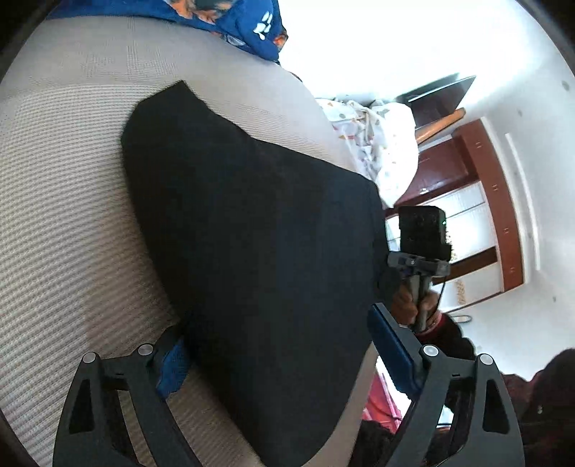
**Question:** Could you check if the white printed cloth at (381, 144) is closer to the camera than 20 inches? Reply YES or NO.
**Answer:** NO.

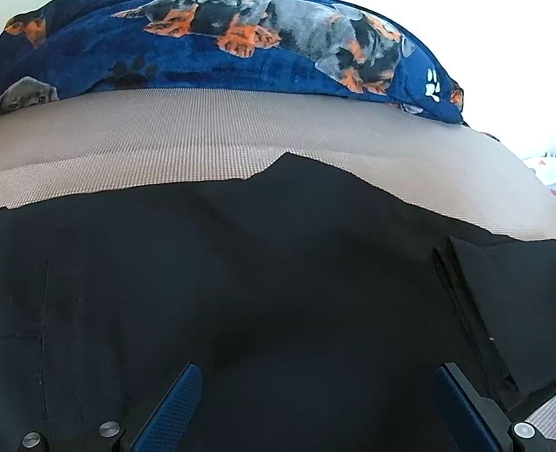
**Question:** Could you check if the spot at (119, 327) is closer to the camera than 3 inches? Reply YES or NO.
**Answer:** NO.

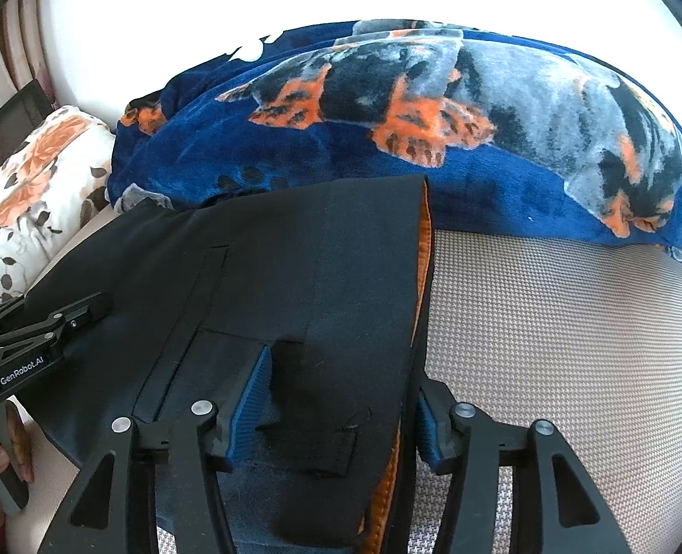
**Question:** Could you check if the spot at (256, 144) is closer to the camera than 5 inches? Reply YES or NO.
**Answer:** NO.

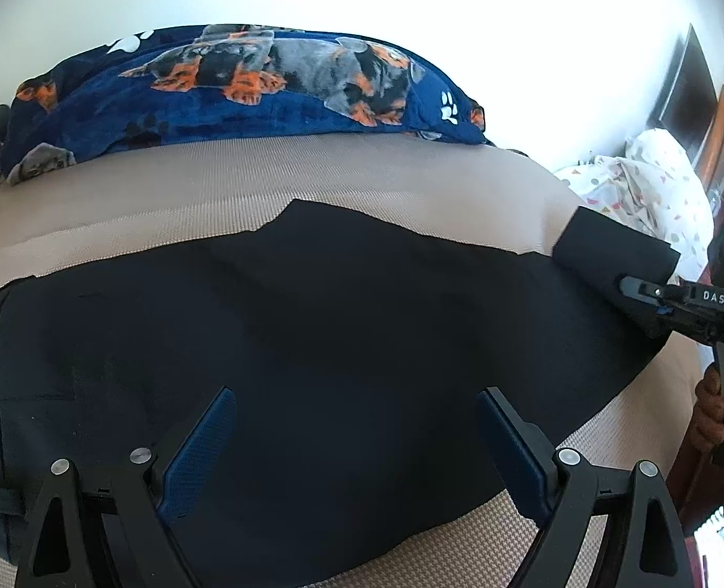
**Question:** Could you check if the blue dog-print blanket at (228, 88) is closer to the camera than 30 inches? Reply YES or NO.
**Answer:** YES.

